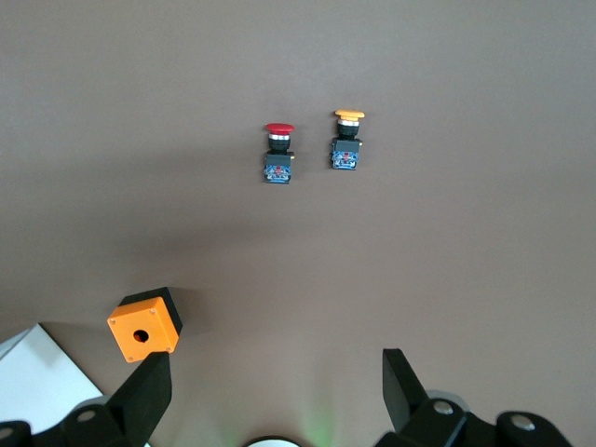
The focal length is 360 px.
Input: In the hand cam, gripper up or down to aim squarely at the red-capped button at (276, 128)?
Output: Up.
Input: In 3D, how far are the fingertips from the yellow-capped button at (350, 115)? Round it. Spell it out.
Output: Fifteen inches.
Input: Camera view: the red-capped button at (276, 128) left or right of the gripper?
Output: Left.
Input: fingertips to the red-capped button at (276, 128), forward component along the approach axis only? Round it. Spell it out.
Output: Thirteen inches.
